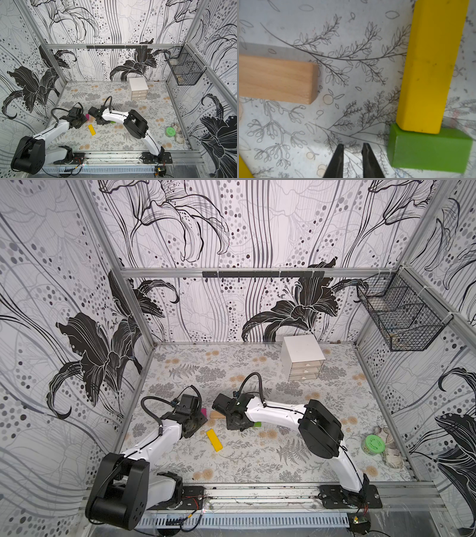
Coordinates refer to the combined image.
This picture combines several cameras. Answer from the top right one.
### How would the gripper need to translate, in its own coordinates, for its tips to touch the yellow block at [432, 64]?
5.5 centimetres right / 6.1 centimetres up / 1.7 centimetres forward

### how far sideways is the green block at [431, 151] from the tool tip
6.1 centimetres right

